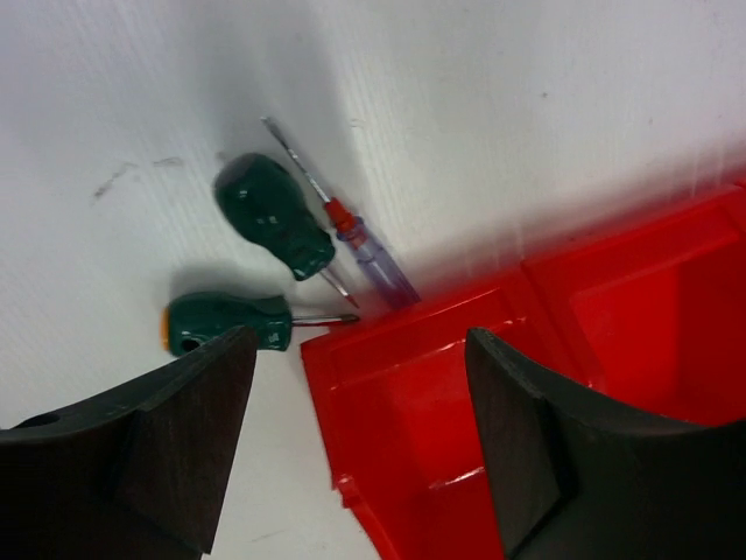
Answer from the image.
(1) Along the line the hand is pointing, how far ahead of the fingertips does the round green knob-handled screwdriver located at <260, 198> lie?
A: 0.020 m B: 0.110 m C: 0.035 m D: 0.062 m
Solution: D: 0.062 m
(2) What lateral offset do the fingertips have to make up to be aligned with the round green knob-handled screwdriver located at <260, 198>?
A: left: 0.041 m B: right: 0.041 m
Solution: A: left: 0.041 m
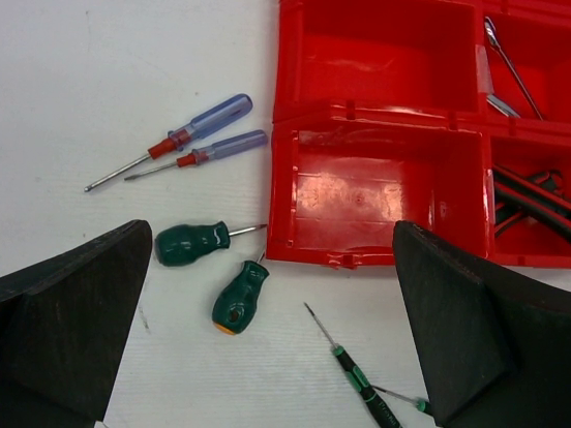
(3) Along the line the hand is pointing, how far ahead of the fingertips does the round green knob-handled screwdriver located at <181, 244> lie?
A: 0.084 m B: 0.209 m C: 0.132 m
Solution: A: 0.084 m
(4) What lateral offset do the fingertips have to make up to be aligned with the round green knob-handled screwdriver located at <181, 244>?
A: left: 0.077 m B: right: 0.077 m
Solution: A: left: 0.077 m
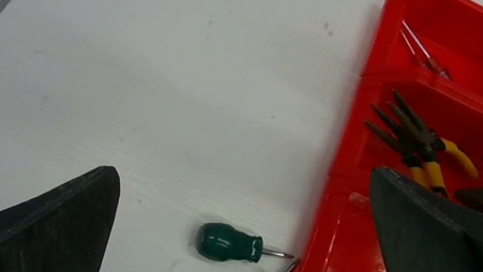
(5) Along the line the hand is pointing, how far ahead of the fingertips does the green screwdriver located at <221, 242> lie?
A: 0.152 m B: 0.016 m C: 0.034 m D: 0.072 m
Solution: D: 0.072 m
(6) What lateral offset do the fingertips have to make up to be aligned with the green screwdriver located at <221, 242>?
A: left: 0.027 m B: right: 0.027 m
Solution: A: left: 0.027 m
